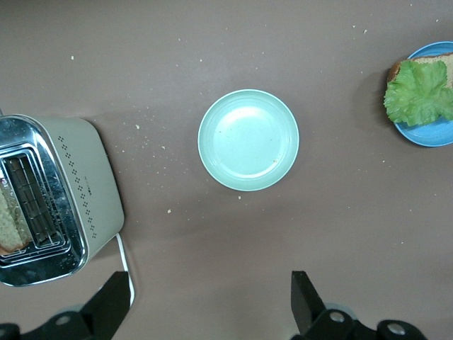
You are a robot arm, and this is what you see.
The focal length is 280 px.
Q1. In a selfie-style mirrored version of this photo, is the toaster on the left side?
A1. No.

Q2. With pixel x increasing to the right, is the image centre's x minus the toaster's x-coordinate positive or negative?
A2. Positive.

